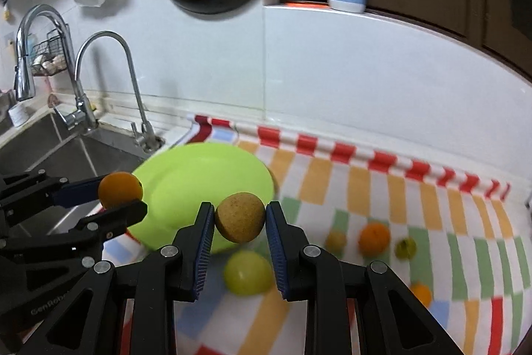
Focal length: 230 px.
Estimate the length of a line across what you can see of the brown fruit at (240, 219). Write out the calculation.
Real span ≈ 2.8 cm
Edges: (240, 192), (240, 244)
Span in pixels = 244 − 192 = 52 px
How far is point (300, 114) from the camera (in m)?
0.39
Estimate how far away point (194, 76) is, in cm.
43.8
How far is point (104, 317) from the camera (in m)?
0.04
